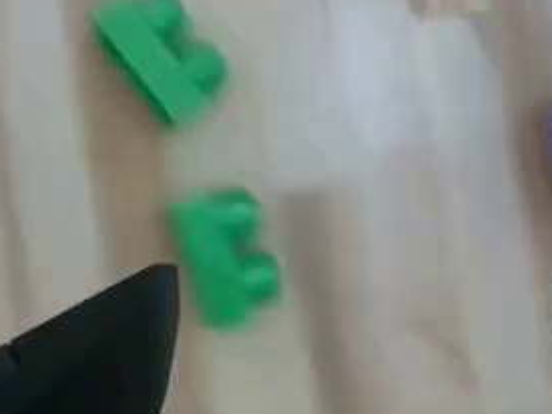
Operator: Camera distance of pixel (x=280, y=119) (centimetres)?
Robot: It's about 33.6 cm away.
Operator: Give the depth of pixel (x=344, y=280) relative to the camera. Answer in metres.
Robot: 0.339 m or so.
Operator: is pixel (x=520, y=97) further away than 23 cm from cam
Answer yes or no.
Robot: yes
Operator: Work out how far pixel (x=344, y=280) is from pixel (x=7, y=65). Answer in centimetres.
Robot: Estimated: 19.8 cm.
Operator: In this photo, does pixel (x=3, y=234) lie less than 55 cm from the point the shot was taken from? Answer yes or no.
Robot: yes
